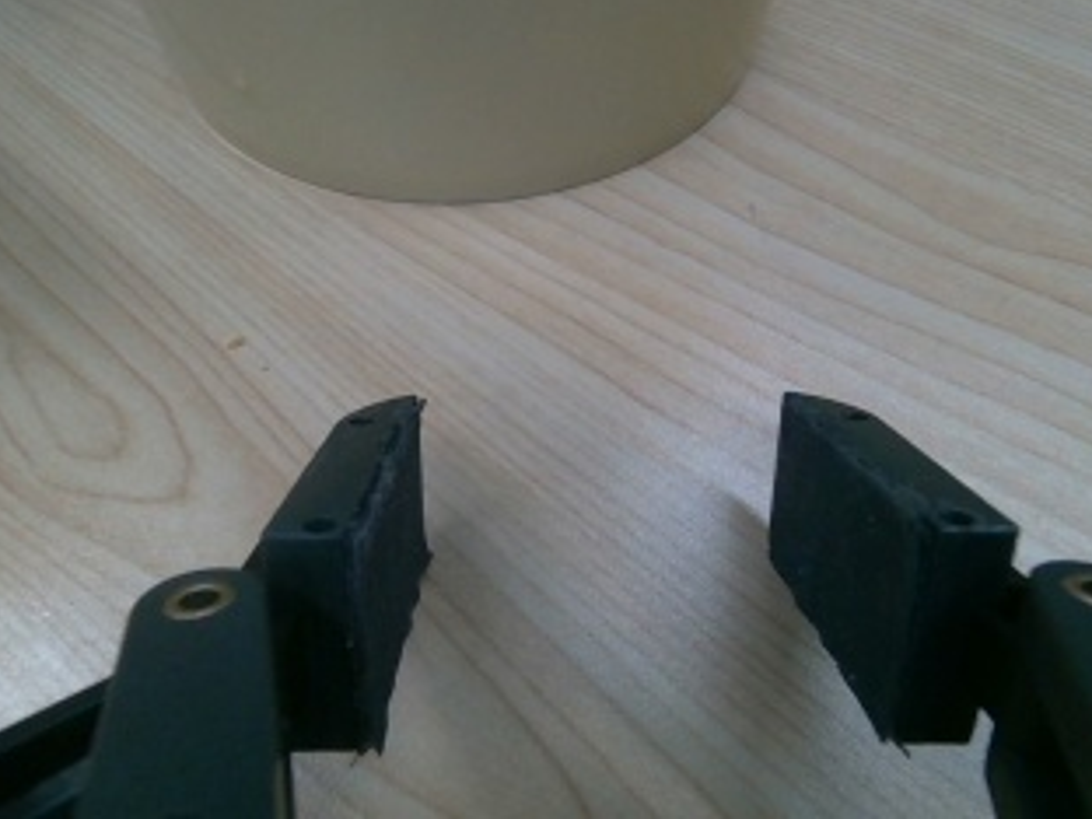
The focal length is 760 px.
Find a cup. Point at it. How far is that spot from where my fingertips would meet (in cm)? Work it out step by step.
Where the fingertips would meet: pixel (594, 442), depth: about 11.2 cm
Cup: pixel (404, 89), depth: about 12.2 cm
Forward = object depth - fingertip depth = 12.2 - 11.2 = 1.0 cm
Right of the fingertips: about -3.0 cm
Down from the fingertips: about -5.6 cm
Distance = sqrt(forward^2 + right^2 + down^2) = sqrt(1.0^2 + (-3.0)^2 + (-5.6)^2) = 6.4 cm
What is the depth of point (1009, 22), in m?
0.174
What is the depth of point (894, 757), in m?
0.094
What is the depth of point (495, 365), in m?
0.126
